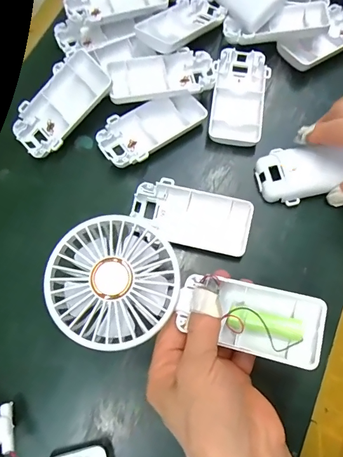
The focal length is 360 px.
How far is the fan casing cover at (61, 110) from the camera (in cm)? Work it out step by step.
Edges: (96, 62), (22, 144)
True span ≈ 9.6 cm
Span in pixels = √((96 - 22)² + (144 - 62)²) = 110 px
Depth = focal length × true span / span in pixels = 360 × 9.6 / 110 = 31.4 cm
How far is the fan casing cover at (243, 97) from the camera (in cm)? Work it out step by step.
Edges: (251, 50), (236, 146)
True span ≈ 8.8 cm
Span in pixels = √((251 - 236)² + (146 - 50)²) = 97 px
Depth = focal length × true span / span in pixels = 360 × 8.8 / 97 = 32.7 cm
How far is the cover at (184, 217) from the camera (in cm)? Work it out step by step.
Edges: (133, 200), (249, 233)
True span ≈ 9.7 cm
Span in pixels = √((249 - 133)² + (233 - 200)²) = 121 px
Depth = focal length × true span / span in pixels = 360 × 9.7 / 121 = 28.9 cm
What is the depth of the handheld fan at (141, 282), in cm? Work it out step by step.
Edges: (43, 276), (326, 303)
True span ≈ 18.7 cm
Span in pixels = √((326 - 43)² + (303 - 276)²) = 284 px
Depth = focal length × true span / span in pixels = 360 × 18.7 / 284 = 23.7 cm
